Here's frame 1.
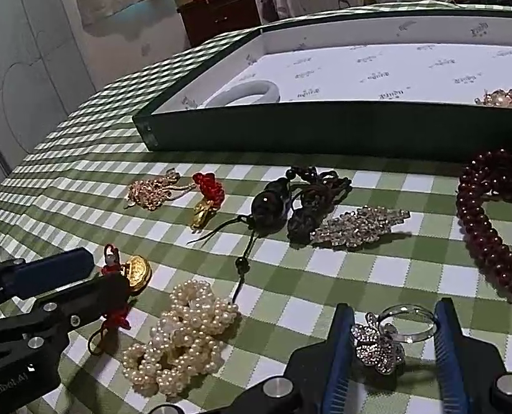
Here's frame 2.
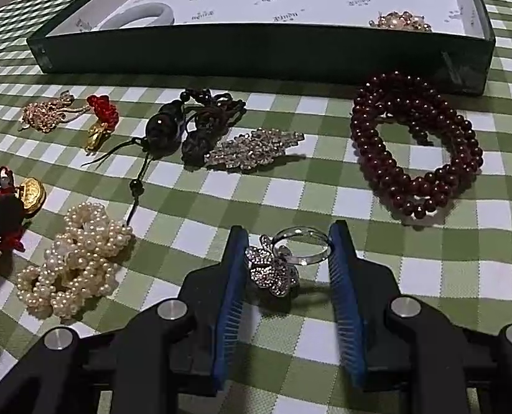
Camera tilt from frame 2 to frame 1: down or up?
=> up
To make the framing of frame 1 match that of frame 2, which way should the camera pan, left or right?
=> right
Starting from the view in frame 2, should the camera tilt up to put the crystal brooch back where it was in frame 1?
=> yes
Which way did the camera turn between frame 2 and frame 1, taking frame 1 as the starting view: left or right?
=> right
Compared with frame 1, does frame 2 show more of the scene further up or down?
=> down
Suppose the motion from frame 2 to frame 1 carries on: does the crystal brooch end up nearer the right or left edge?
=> right
